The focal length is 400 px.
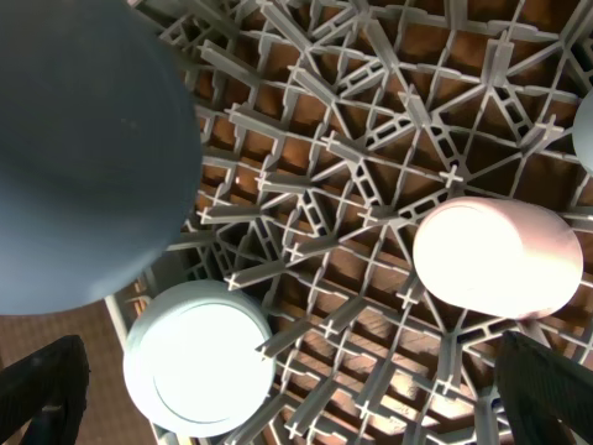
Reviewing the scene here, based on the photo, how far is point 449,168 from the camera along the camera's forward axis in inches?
11.66

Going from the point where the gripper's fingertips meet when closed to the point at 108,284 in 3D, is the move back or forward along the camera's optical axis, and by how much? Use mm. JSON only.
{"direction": "forward", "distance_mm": 95}

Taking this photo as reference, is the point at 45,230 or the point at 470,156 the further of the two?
the point at 470,156

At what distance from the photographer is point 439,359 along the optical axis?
28.8 centimetres

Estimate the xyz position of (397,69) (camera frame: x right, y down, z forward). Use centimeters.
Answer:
(7.7, -11.7, 30.6)

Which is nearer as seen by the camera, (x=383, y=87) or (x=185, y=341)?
(x=185, y=341)

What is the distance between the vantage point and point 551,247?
0.211 meters

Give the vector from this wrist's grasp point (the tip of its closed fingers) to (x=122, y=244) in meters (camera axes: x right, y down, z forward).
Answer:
(-0.078, -0.025, 0.085)

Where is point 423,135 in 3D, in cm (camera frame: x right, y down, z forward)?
(9.7, -6.7, 30.6)

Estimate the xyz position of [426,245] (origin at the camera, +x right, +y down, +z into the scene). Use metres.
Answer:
(0.072, 0.013, 0.222)

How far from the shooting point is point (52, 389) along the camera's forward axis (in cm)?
7.3

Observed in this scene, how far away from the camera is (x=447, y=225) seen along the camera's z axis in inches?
8.43

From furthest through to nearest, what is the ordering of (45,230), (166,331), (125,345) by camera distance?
(125,345)
(166,331)
(45,230)

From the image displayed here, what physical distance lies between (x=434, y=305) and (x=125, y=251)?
225 millimetres

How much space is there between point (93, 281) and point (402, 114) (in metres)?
0.240

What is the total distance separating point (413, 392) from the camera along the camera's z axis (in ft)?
1.062

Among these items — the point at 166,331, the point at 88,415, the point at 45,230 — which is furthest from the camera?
the point at 88,415

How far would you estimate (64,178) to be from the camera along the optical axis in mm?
153

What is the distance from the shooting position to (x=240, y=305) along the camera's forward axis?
299 mm

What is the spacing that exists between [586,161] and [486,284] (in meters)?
0.100

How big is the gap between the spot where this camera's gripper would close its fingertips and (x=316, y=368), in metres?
0.276

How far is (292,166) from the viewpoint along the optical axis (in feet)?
1.175

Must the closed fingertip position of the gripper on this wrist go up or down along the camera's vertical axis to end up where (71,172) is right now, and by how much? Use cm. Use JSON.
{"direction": "up", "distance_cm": 5.4}

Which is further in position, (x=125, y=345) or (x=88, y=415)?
(x=88, y=415)

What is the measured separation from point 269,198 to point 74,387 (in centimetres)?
28.4

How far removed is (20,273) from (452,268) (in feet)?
0.651
